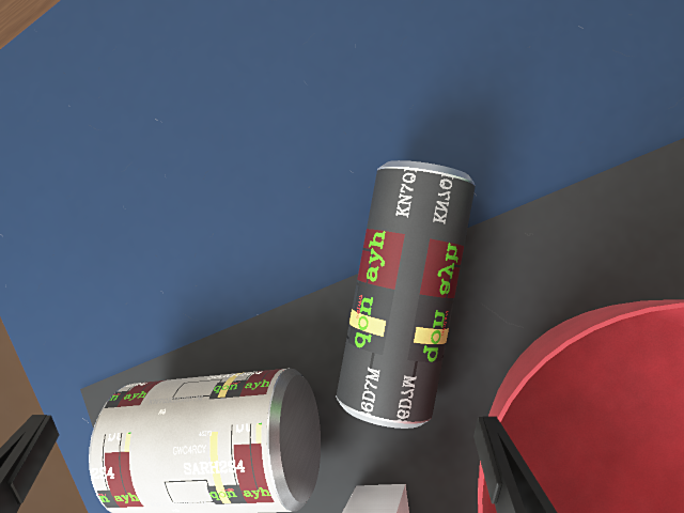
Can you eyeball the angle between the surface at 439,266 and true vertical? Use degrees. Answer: 49 deg
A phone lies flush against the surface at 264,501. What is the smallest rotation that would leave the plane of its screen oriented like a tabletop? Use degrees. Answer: 38 deg
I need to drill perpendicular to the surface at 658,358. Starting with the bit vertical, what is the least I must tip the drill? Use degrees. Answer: 0 deg
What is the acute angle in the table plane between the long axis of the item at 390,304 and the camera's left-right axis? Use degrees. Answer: 79 deg
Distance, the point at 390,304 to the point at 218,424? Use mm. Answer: 106 mm
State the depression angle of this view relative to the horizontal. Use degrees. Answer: 76 deg
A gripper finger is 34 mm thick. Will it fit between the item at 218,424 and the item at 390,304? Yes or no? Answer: no
